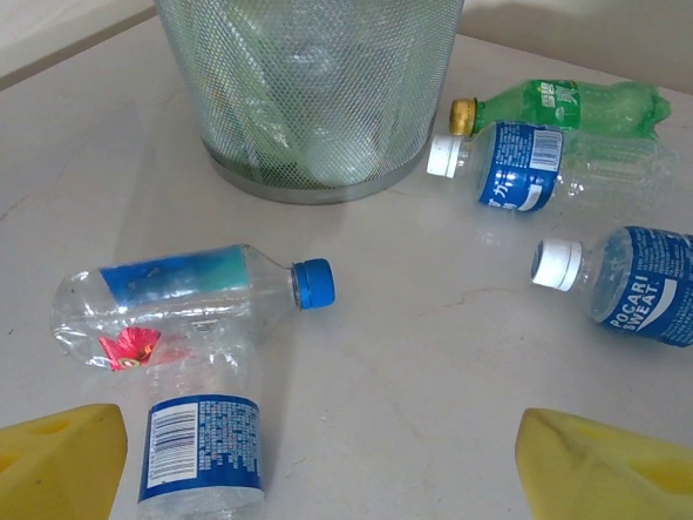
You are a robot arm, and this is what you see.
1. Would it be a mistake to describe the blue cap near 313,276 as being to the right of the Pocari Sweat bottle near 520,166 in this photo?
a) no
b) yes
b
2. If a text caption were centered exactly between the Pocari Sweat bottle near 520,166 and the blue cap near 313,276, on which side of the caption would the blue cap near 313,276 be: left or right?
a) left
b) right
a
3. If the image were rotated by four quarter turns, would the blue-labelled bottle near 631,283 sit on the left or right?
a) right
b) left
a
